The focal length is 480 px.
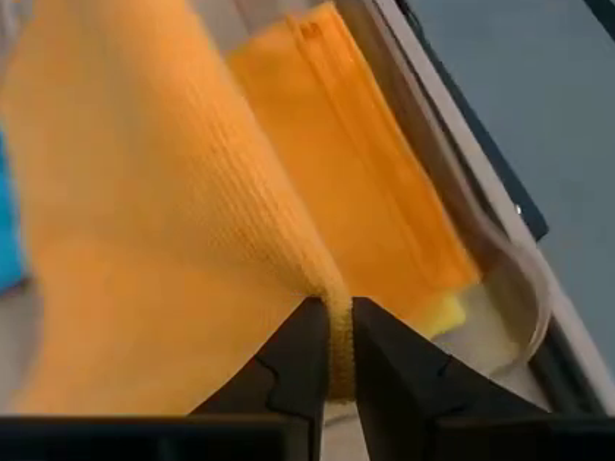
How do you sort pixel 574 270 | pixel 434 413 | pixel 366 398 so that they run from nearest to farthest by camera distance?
pixel 434 413 < pixel 366 398 < pixel 574 270

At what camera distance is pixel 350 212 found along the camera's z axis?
0.848 ft

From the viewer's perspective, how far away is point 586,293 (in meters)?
1.111

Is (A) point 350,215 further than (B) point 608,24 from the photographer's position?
No

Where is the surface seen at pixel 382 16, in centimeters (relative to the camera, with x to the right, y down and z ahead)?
(5.4, -15.5, 34.5)

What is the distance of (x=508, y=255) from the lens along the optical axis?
294mm

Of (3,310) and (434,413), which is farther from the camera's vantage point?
(3,310)

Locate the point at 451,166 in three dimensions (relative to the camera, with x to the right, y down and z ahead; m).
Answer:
(0.092, -0.041, 0.306)

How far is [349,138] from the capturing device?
0.271m

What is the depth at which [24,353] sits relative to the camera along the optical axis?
0.282 m

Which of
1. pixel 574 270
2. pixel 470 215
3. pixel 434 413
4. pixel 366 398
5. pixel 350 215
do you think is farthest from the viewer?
pixel 574 270

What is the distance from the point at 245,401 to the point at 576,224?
129.1cm

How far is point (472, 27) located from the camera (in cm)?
135.9

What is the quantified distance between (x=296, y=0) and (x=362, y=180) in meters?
0.191

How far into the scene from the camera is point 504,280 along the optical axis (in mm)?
290

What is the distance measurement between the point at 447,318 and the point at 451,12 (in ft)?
4.463

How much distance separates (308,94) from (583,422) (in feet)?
0.859

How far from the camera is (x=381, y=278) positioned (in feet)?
0.798

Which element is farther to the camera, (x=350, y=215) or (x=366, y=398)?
(x=350, y=215)

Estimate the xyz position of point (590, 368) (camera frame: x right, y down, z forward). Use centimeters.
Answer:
(16.0, 7.8, 26.8)

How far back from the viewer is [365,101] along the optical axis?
27.2 centimetres

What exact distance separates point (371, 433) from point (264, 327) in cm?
6.9

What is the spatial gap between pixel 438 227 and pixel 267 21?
0.222 meters
